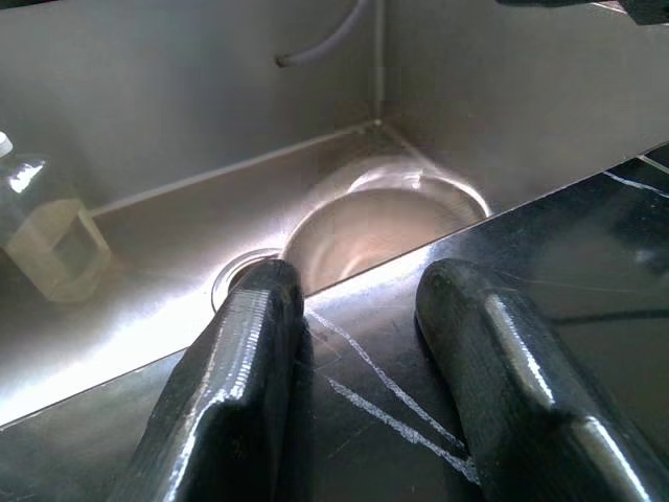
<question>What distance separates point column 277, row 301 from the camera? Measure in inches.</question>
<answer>2.9 in</answer>
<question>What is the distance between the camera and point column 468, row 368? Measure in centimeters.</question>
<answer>7.3 cm</answer>
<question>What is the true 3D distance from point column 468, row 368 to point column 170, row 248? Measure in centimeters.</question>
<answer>45.3 cm</answer>
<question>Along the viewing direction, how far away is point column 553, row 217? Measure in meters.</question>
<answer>0.120 m</answer>
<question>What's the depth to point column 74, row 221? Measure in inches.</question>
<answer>15.6 in</answer>
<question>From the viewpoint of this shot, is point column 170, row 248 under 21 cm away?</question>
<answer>No</answer>
